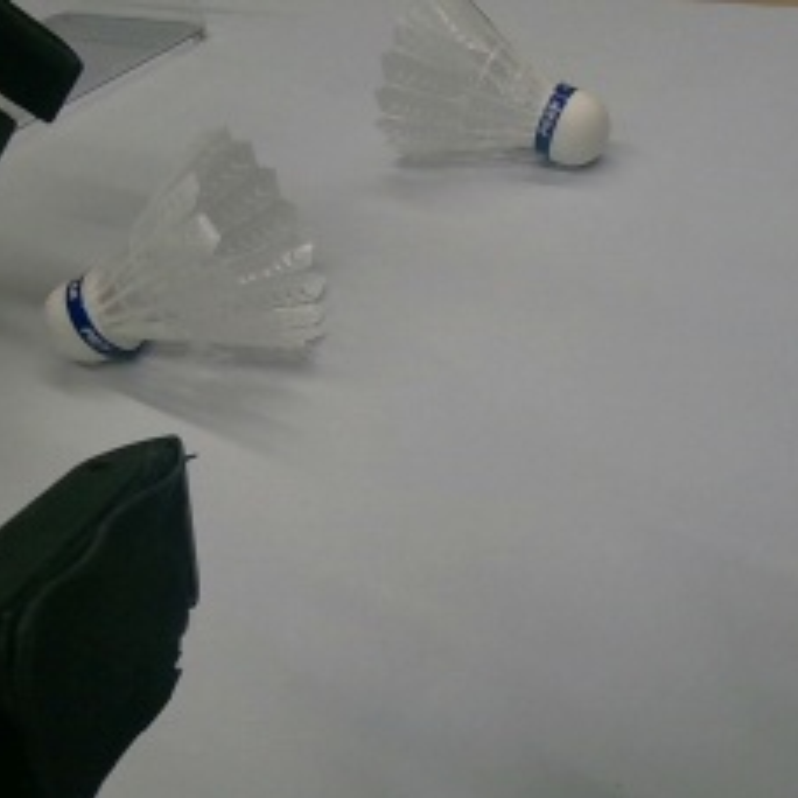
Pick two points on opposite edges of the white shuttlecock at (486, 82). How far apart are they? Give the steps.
True size ≈ 6.6 cm
Opposite edges: (387, 78), (572, 86)
Apparent size = √((572 - 387)² + (86 - 78)²) = 185 px
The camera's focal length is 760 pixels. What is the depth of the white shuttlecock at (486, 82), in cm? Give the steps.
Distance from the camera = focal length × true size / apparent size = 760 × 6.6 / 185 = 27.1 cm
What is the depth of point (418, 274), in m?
0.249
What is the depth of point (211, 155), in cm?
21.2
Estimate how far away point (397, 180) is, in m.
0.295
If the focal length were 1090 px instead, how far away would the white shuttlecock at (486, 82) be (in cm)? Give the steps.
Distance from the camera = focal length × true size / apparent size = 1090 × 6.6 / 185 = 38.9 cm
